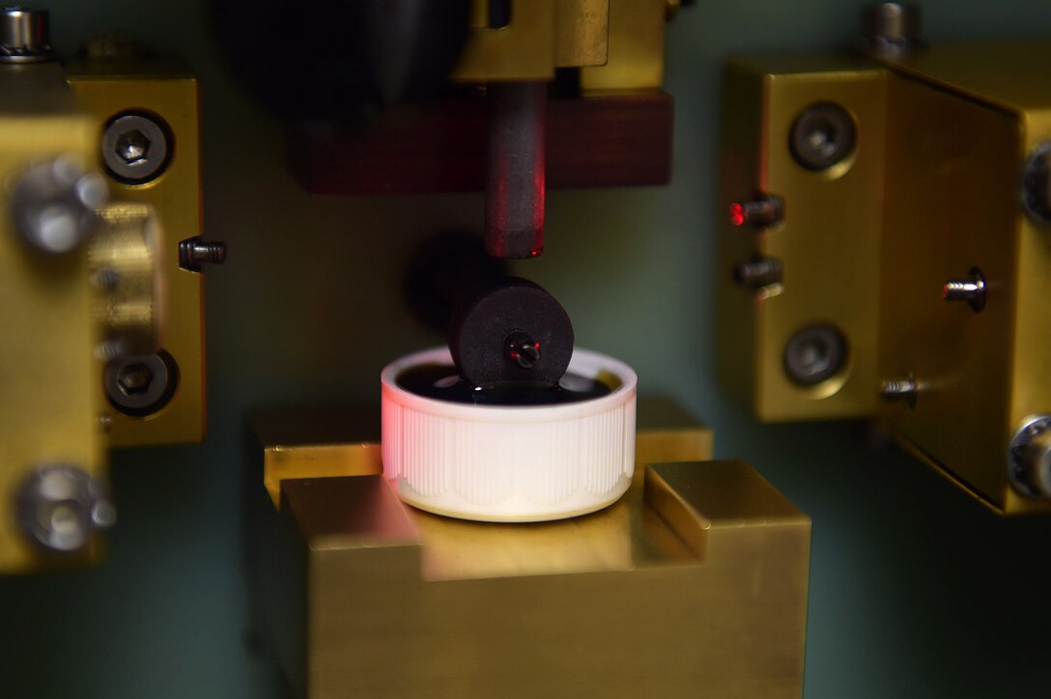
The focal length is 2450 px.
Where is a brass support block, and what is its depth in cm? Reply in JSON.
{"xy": [529, 589], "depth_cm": 28.8}
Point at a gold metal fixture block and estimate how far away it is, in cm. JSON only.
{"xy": [175, 228], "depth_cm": 31.1}
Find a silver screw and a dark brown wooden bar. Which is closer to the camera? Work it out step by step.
Silver screw: at (62, 508), depth ≈ 26.2 cm
Dark brown wooden bar: at (462, 147), depth ≈ 31.0 cm
Depths: 26.2 < 31.0
Closer to the camera: silver screw
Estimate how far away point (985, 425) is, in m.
0.300
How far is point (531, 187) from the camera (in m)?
0.300
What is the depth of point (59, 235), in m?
0.254
